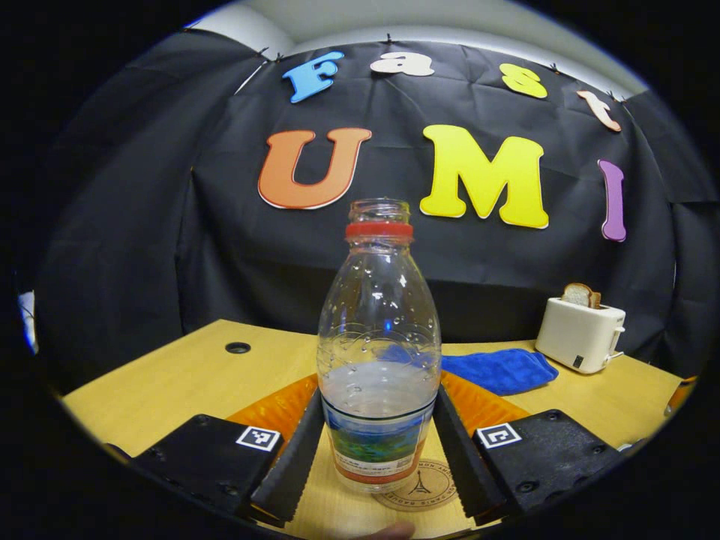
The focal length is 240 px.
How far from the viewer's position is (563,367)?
0.950 feet

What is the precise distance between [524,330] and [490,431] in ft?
1.759

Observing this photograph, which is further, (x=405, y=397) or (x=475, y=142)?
(x=475, y=142)

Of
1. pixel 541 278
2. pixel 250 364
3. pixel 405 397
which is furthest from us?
pixel 541 278

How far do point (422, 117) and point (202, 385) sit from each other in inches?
29.33

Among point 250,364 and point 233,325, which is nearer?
point 250,364

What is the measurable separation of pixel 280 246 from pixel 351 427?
18.53 inches

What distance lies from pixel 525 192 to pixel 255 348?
68.0cm

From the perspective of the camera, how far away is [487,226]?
0.448m

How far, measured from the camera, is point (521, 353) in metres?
0.305

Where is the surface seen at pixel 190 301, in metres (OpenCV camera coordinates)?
(-0.456, 0.091, 0.510)

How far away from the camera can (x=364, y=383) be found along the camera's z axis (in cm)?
8.7

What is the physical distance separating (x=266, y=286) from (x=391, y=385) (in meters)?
0.485

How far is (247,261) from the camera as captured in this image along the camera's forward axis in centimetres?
51.1

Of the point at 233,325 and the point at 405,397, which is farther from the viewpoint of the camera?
the point at 233,325

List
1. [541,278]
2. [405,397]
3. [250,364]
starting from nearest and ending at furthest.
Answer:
[405,397], [250,364], [541,278]

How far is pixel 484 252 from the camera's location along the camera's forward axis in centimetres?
44.9

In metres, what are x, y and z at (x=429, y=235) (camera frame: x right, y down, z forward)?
(0.141, -0.080, 0.467)

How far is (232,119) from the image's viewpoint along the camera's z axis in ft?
1.672

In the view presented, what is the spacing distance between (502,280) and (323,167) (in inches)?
19.68

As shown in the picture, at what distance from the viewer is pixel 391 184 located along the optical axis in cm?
48.4

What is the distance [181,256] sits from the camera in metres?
0.498

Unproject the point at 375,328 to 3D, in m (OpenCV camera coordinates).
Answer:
(0.006, 0.026, 0.089)
